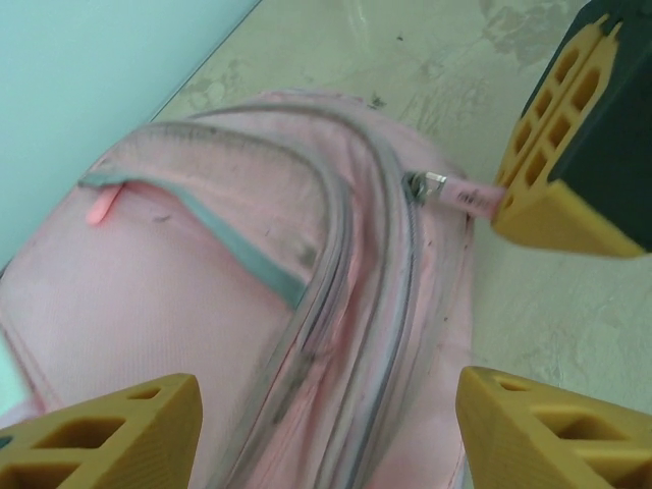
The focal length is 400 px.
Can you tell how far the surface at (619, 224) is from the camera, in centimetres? approx. 9.6 centimetres
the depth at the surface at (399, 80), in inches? approx. 14.8 inches
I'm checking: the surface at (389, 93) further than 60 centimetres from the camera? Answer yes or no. no
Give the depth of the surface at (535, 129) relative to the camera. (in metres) approx. 0.122 metres
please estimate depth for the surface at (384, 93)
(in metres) approx. 0.374 metres
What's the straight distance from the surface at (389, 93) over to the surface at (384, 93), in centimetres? approx. 0.5 centimetres
